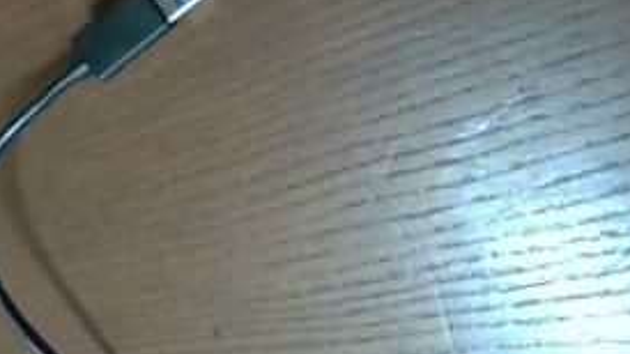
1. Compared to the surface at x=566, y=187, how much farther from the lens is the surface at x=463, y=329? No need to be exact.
Close to 3 centimetres.
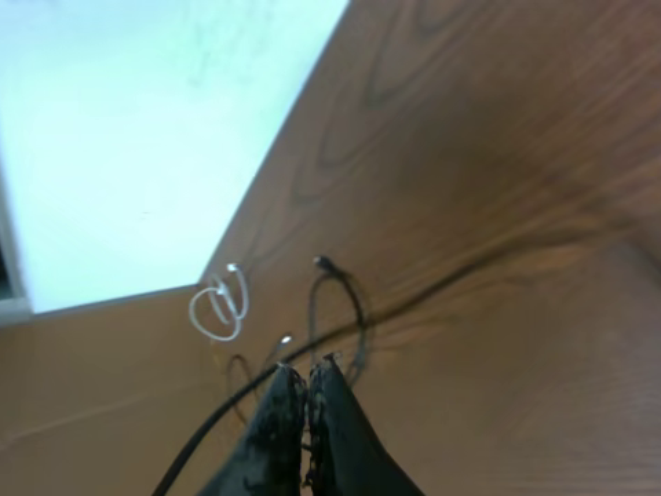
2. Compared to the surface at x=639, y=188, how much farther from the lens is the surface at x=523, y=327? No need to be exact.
Close to 8 centimetres.
